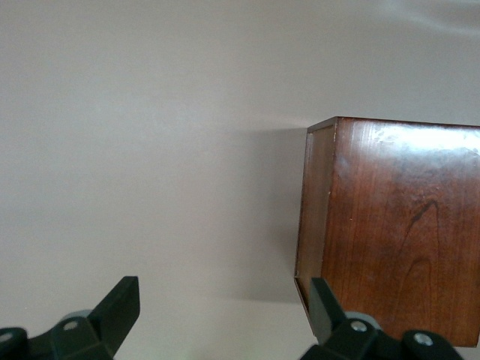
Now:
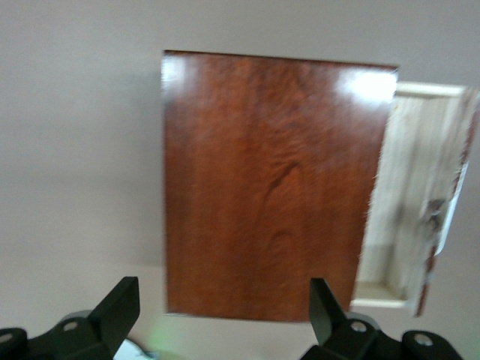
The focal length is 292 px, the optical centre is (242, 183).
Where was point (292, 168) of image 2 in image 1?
[430, 205]
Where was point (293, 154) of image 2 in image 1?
[431, 194]
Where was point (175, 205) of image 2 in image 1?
[334, 236]
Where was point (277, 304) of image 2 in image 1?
[414, 325]
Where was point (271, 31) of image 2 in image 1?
[369, 99]
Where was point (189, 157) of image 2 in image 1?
[349, 197]
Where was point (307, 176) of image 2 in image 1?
[442, 212]
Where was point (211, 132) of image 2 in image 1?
[368, 177]
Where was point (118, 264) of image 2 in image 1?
[223, 298]
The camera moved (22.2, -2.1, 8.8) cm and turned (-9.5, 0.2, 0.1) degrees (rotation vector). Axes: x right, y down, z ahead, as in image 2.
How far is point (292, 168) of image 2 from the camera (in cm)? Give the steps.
In image 1: (430, 205)
Lens distortion: small
Without the rotation = (430, 205) rotated by (9.5, -0.2, -0.1) degrees = (429, 156)
Shift in x = 429 - 292 = 137 px
Pixels from centre = 429 - 242 = 187 px
Depth = (focal length * move right - pixels from centre * move ahead) / shift = (292 * 22.2 - 187 * 8.8) / 137 = (6482.4 - 1645.6) / 137 = 4836.8 / 137 = 35.3 cm
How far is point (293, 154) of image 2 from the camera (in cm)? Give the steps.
In image 1: (431, 194)
Lens distortion: small
Without the rotation = (431, 194) rotated by (9.5, -0.2, -0.1) degrees = (431, 145)
Shift in x = 431 - 293 = 138 px
Pixels from centre = 431 - 242 = 189 px
Depth = (focal length * move right - pixels from centre * move ahead) / shift = (292 * 22.2 - 189 * 8.8) / 138 = (6482.4 - 1663.2) / 138 = 4819.2 / 138 = 34.9 cm
